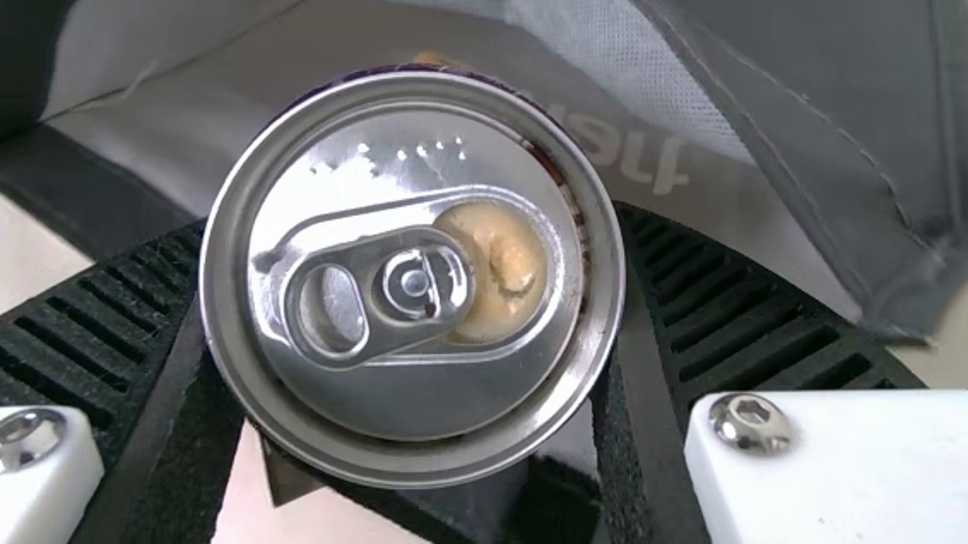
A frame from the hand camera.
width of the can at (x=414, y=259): 5.5 cm
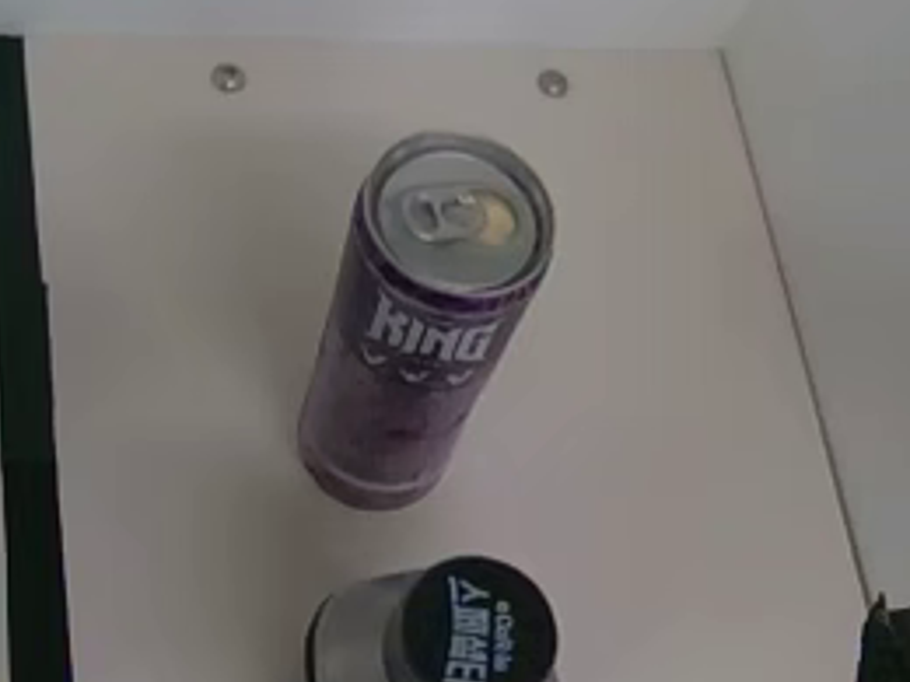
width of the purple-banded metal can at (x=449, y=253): 5.2 cm
